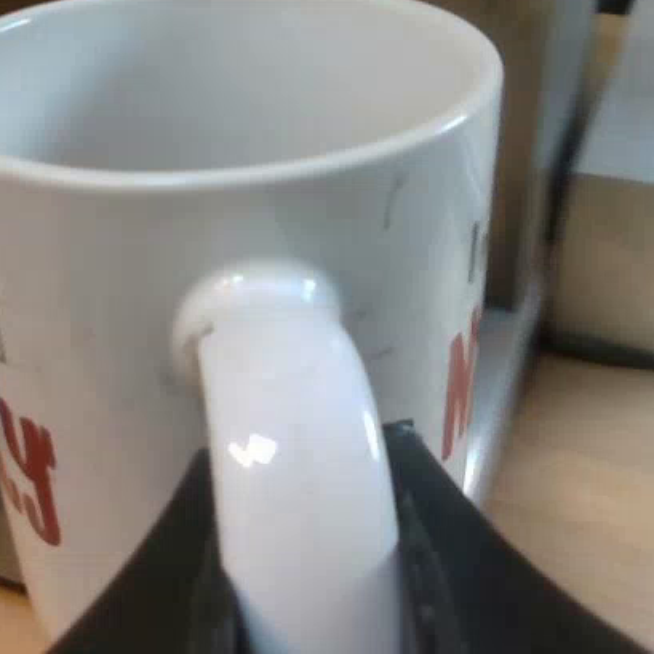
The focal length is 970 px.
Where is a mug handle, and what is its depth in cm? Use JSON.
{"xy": [291, 430], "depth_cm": 8.7}
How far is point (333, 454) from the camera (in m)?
0.087
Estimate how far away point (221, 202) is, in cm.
10.3
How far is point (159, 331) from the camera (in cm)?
11.1
